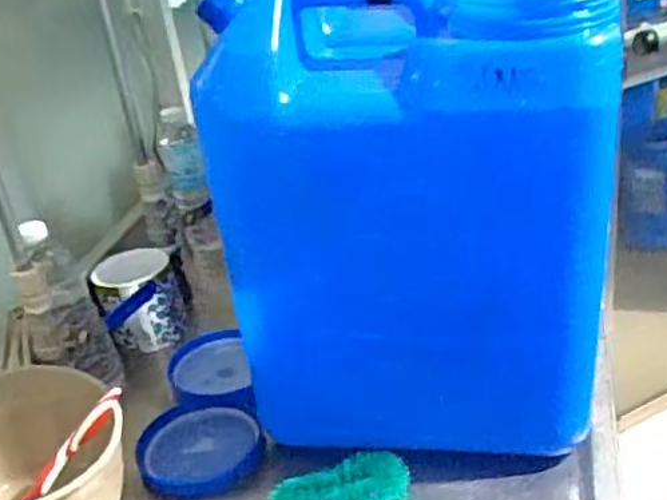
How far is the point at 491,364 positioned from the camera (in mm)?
660

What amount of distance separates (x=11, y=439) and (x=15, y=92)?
736mm

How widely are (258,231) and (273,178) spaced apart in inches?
1.99

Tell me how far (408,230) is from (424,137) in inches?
2.99

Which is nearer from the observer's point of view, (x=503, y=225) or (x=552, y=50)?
(x=552, y=50)

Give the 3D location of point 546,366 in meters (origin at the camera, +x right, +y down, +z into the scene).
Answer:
(0.187, 0.103, 0.661)

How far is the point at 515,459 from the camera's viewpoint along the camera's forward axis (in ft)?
2.29

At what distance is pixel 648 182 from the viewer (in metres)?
2.69

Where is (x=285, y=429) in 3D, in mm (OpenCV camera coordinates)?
(-44, 167, 714)

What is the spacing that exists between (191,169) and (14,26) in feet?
1.35

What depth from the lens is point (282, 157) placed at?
0.58 meters

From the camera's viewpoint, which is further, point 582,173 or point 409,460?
point 409,460

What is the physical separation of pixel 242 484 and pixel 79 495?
0.16m

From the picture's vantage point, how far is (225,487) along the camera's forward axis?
72.7 cm

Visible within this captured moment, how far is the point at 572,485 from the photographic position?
26.43 inches

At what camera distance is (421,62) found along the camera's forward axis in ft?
1.86

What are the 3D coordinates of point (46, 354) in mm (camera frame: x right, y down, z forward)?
(-263, 97, 730)

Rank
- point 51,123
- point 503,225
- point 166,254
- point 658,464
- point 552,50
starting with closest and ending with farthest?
point 552,50 < point 503,225 < point 166,254 < point 51,123 < point 658,464

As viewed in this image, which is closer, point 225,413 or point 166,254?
point 225,413

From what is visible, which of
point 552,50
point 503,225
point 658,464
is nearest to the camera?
point 552,50

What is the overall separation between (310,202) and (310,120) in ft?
0.20

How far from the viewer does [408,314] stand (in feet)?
2.10

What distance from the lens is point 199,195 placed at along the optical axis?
1069 mm
